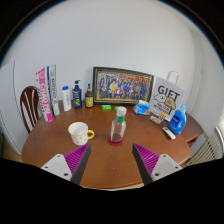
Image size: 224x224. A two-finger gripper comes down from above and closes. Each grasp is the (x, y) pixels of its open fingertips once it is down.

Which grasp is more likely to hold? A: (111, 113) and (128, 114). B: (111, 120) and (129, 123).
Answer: A

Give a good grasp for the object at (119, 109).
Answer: [[112, 115], [128, 117]]

